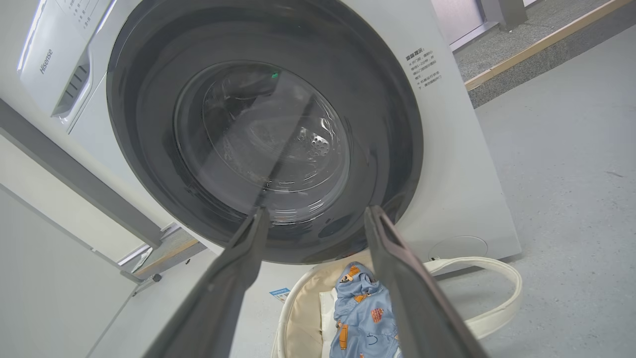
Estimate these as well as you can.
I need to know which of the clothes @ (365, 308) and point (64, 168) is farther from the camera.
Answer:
Point (64, 168).
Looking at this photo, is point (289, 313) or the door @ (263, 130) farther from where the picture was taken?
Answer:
Point (289, 313).
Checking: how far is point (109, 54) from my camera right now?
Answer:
32.7 centimeters.
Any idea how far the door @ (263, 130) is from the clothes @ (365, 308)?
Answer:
32.6 centimeters.
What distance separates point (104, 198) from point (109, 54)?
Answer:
185.2 centimeters.
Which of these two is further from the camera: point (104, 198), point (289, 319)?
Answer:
Point (104, 198).
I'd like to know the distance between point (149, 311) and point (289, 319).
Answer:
134.0 centimeters.
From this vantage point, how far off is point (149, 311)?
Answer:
134.8 centimeters.
